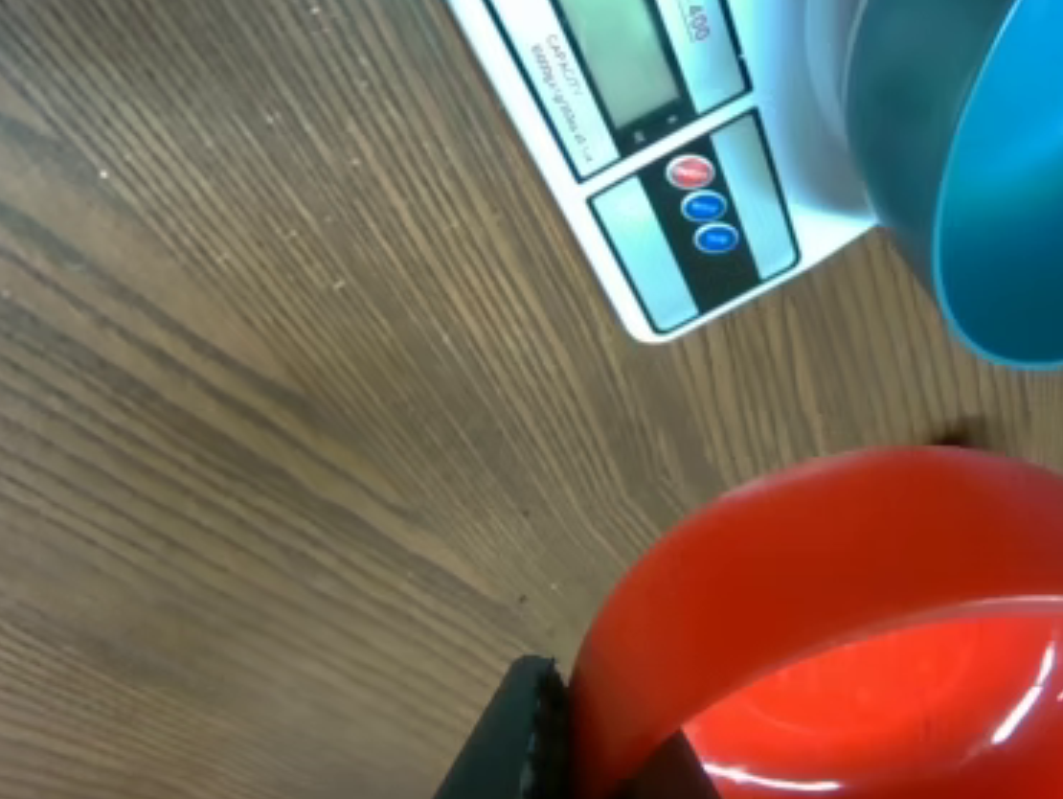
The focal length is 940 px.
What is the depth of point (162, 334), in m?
0.257
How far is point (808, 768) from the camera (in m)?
0.106
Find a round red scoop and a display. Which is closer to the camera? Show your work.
Round red scoop: pixel (952, 745), depth ≈ 10.7 cm
Display: pixel (607, 12), depth ≈ 23.4 cm
Compare the depths: 10.7 < 23.4
Closer: round red scoop
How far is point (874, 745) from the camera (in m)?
0.106
